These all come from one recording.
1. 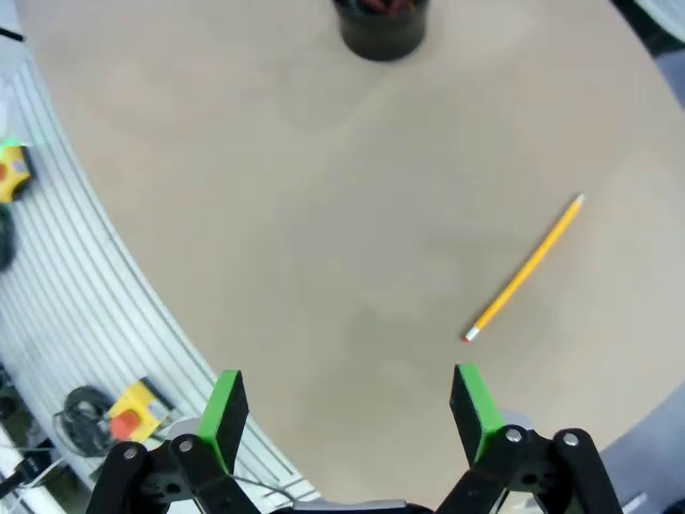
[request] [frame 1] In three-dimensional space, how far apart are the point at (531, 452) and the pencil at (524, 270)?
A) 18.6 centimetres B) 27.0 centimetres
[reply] B) 27.0 centimetres
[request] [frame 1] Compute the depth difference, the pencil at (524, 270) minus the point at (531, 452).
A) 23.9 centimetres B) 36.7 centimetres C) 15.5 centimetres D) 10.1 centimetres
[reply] A) 23.9 centimetres
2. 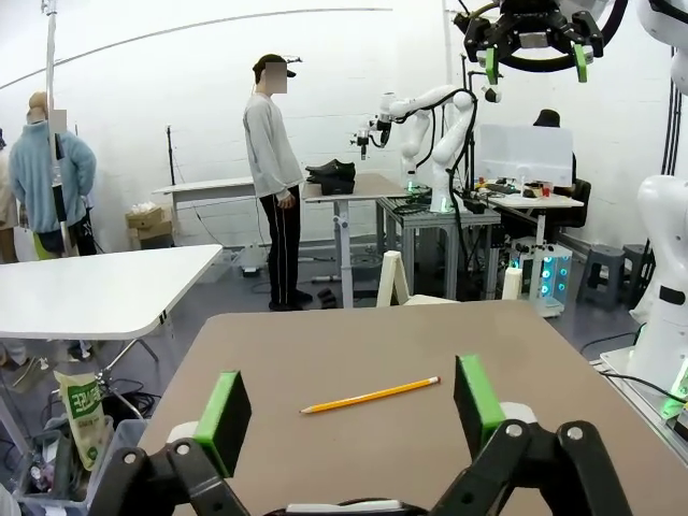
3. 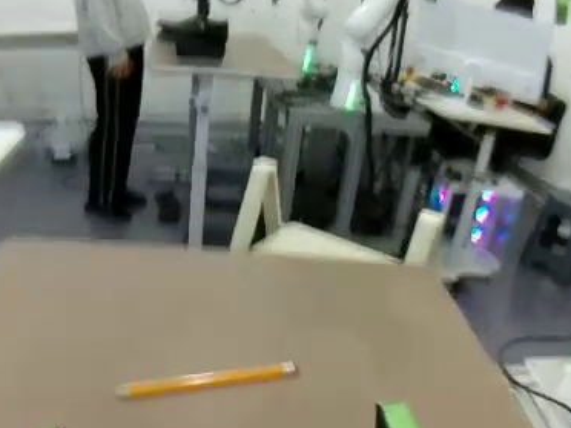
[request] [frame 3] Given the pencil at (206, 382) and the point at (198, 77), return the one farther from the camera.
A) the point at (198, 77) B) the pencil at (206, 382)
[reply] A) the point at (198, 77)
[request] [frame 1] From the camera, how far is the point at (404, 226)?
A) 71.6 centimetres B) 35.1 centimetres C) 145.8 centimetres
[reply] B) 35.1 centimetres
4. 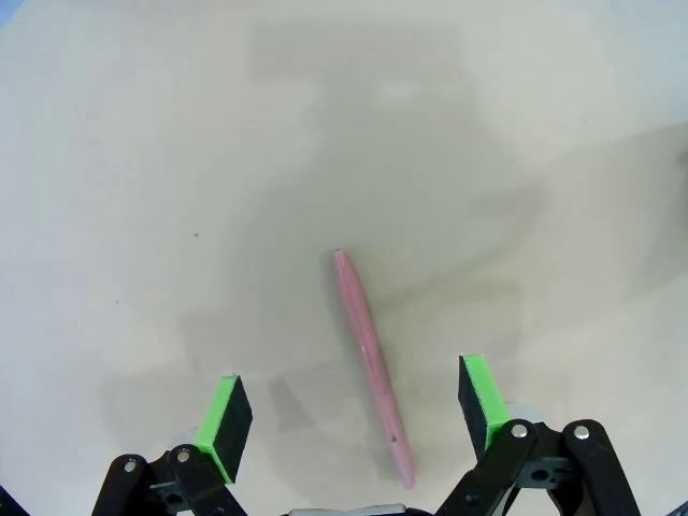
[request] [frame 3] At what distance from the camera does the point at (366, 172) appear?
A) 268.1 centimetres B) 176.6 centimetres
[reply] A) 268.1 centimetres
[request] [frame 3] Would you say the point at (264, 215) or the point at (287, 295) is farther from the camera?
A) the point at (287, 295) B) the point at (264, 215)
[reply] B) the point at (264, 215)
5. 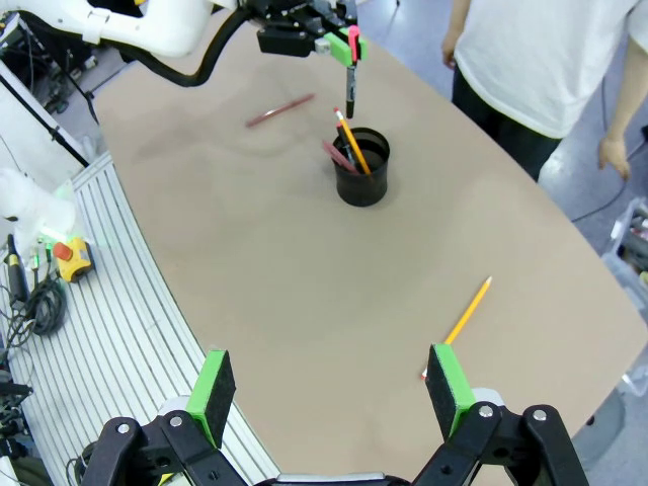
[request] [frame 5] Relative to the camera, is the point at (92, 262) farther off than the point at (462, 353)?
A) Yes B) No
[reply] A) Yes
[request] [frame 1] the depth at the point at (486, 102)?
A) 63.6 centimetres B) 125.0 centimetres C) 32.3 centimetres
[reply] C) 32.3 centimetres
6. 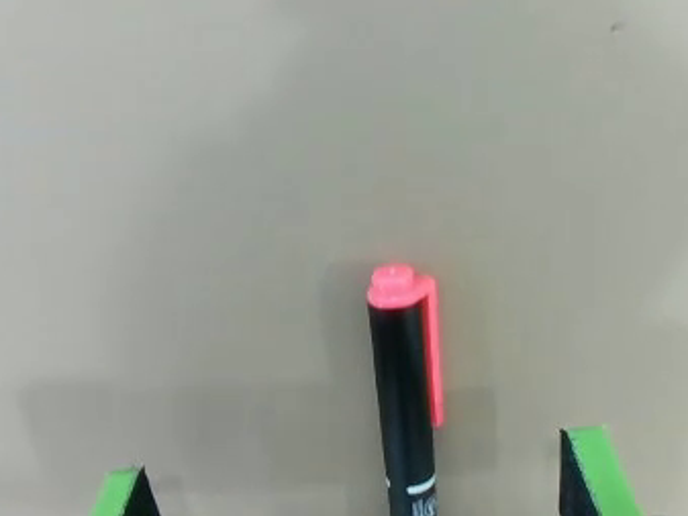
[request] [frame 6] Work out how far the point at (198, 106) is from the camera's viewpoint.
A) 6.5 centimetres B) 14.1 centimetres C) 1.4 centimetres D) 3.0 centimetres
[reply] B) 14.1 centimetres
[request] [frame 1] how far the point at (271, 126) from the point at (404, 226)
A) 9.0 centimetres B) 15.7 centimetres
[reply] B) 15.7 centimetres
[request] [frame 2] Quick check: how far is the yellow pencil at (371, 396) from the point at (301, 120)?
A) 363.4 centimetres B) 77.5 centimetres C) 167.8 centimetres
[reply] A) 363.4 centimetres
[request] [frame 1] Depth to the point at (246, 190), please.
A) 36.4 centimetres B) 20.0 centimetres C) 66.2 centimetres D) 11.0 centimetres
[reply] A) 36.4 centimetres
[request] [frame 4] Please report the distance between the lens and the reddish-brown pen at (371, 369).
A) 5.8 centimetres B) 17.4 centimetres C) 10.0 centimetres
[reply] B) 17.4 centimetres
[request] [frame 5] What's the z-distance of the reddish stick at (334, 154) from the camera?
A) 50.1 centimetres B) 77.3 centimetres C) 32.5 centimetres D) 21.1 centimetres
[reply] A) 50.1 centimetres
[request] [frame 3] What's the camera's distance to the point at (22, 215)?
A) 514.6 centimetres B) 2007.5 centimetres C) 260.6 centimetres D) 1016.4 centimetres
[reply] C) 260.6 centimetres
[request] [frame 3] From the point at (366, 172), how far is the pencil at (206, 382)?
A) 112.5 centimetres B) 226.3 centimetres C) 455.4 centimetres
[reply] B) 226.3 centimetres
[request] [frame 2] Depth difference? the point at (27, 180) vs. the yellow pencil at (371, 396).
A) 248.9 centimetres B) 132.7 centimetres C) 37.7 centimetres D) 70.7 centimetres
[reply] B) 132.7 centimetres
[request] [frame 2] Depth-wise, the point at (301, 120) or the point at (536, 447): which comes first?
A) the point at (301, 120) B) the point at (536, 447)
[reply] B) the point at (536, 447)
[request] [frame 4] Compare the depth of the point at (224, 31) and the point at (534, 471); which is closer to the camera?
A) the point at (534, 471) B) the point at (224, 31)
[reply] A) the point at (534, 471)
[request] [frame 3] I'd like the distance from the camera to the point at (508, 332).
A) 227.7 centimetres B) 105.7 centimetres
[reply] A) 227.7 centimetres
